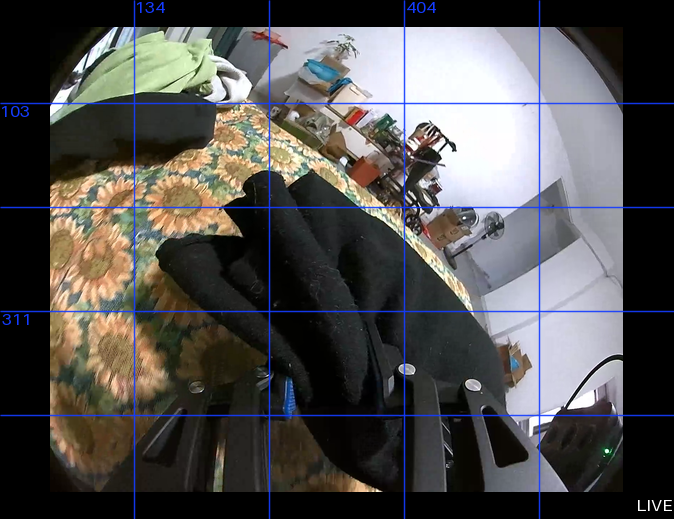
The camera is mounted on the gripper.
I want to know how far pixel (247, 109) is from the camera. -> About 10.9 inches.
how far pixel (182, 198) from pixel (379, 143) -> About 81.3 inches.
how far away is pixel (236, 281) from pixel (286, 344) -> About 1.4 inches.
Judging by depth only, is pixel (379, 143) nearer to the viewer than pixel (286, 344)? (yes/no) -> No.
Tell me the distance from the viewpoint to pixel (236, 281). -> About 3.6 inches.
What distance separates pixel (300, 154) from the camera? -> About 12.1 inches.
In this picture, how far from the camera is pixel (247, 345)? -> About 5.8 inches.
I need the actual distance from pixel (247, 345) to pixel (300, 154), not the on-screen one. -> About 11.3 inches.
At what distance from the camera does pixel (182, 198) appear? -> About 6.2 inches.
